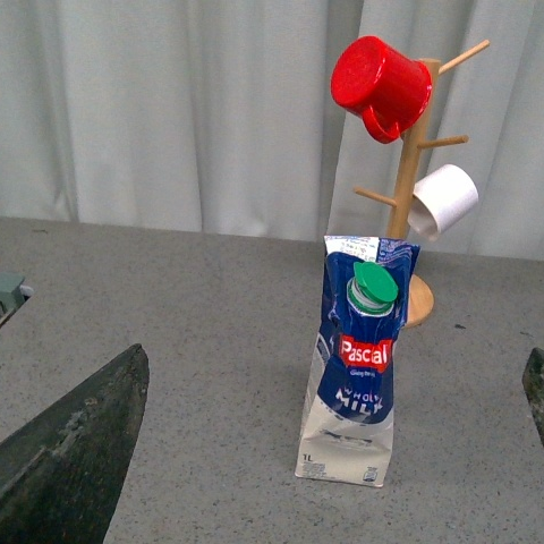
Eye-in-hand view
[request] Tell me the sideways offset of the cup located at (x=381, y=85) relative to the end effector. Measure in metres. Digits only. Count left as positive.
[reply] -0.069
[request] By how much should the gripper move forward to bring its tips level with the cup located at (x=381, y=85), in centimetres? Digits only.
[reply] 34.7
